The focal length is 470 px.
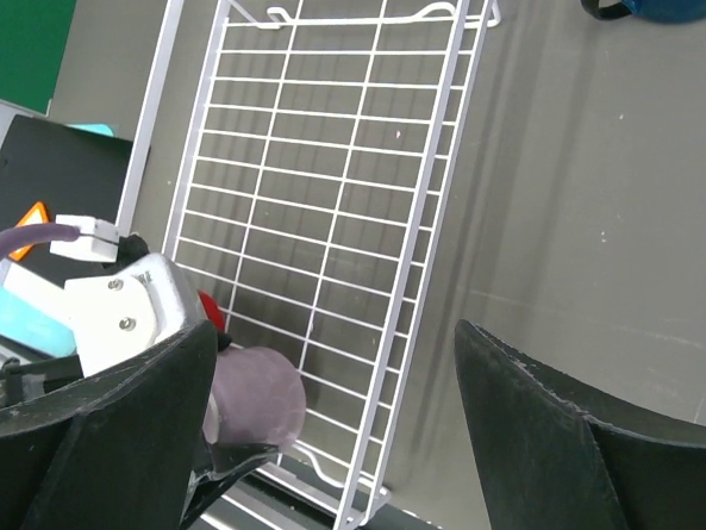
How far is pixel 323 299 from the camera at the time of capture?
420 mm

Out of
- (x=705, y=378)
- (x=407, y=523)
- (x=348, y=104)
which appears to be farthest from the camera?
(x=348, y=104)

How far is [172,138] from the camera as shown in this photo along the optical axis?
20.86 inches

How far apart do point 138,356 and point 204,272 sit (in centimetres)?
39.1

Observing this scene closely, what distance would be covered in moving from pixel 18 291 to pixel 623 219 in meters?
0.704

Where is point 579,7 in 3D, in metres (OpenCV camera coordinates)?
(0.169, -0.192, 0.348)

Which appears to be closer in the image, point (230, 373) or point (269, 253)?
point (230, 373)

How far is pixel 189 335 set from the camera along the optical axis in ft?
0.406

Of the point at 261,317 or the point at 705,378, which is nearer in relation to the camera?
the point at 705,378

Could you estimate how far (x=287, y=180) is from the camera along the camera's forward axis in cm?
45.1

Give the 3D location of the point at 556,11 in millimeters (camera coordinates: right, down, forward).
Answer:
(155, -194, 355)

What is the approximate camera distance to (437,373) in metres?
0.367

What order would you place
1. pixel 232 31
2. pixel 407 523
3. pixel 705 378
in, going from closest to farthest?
pixel 705 378, pixel 407 523, pixel 232 31

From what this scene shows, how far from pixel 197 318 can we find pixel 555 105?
0.301 meters

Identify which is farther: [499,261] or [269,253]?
[269,253]

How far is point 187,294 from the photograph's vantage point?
200 millimetres

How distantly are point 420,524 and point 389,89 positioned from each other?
361 mm

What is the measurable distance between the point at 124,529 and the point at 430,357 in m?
0.305

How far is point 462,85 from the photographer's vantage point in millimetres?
381

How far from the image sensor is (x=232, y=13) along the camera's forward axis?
1.655 ft

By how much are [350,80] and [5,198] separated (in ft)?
1.823

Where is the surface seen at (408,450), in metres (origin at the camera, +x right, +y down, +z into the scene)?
(0.045, 0.148, 0.371)

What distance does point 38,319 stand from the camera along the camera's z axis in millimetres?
611
